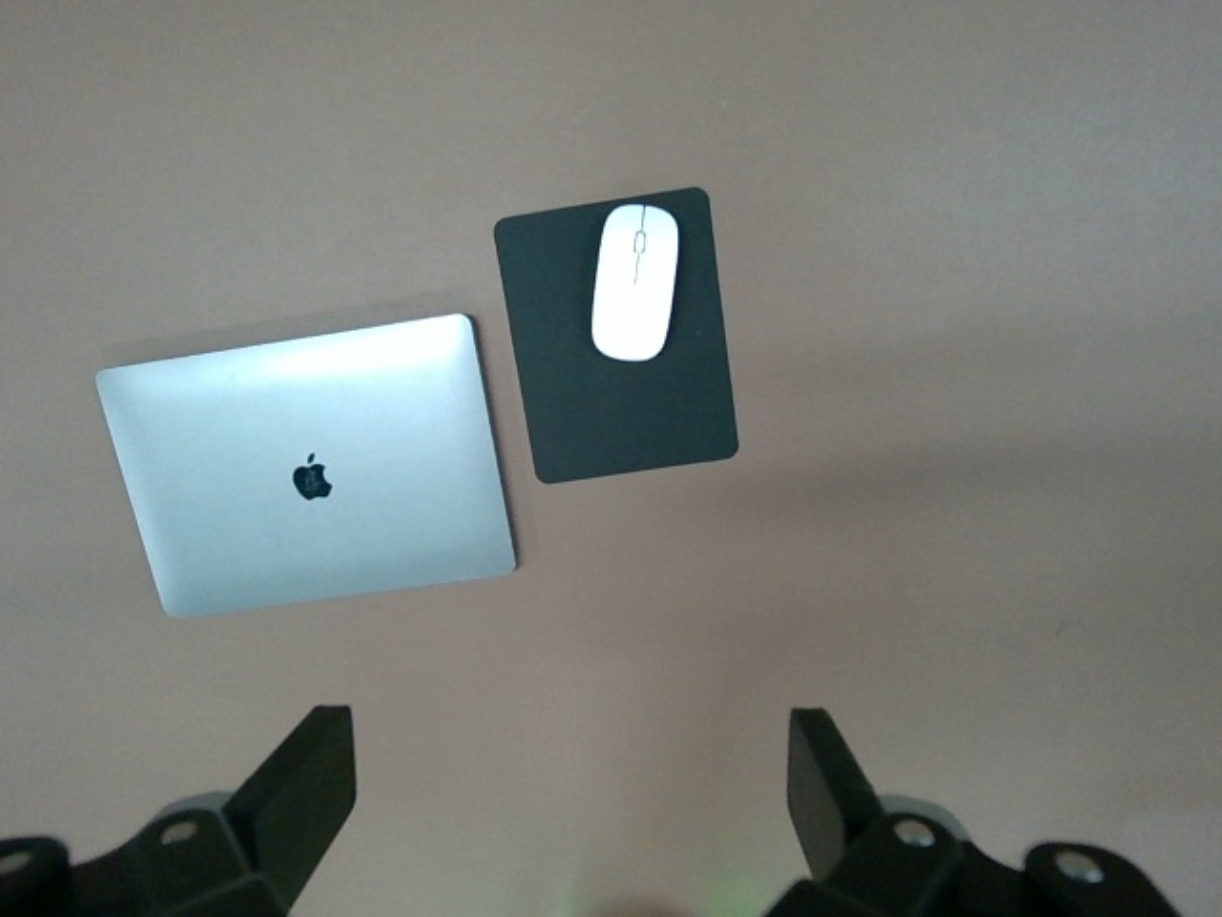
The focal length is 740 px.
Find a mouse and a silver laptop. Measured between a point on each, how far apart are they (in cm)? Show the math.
Mouse: pixel (638, 249), depth ≈ 54.2 cm
Silver laptop: pixel (308, 469), depth ≈ 59.4 cm
Gap across the image ≈ 30.9 cm
Depth gap = 59.4 - 54.2 = 5.2 cm
Straight-line distance = √(gap across the image² + depth gap²) = √(30.9² + 5.2²) = 31.3 cm
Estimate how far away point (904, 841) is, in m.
0.103
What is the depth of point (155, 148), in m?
0.552
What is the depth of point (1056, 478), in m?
0.596
